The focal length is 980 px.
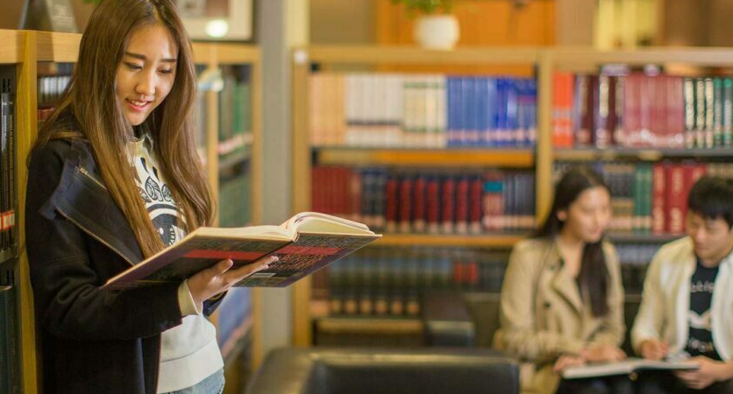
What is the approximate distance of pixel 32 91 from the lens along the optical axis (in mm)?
1673

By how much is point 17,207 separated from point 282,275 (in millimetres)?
467

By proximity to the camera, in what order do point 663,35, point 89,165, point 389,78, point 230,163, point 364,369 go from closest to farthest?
point 89,165 < point 364,369 < point 230,163 < point 389,78 < point 663,35

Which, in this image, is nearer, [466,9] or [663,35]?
[466,9]

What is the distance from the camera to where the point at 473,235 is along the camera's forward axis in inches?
163

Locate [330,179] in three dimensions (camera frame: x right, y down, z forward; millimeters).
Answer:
(-156, -77, 4177)

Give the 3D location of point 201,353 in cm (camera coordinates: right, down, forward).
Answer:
(-30, 28, 177)

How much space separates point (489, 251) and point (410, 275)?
0.37 metres

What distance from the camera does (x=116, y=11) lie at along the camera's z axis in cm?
163

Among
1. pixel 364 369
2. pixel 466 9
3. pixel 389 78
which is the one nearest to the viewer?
pixel 364 369

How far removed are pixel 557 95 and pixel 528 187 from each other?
0.40 m

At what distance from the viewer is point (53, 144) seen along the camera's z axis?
59.6 inches

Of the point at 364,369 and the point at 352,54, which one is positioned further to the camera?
the point at 352,54

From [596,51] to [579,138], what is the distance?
14.4 inches

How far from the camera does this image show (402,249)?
4.29 meters

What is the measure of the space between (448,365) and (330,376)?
13.9 inches

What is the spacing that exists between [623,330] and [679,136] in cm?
91

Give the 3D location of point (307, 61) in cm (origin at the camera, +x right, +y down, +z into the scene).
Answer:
(-25, -57, 409)

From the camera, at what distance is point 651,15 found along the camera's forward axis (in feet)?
38.7

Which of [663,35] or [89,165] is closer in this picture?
[89,165]

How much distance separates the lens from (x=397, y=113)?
4117mm

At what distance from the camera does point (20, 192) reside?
166 centimetres

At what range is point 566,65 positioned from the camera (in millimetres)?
4507
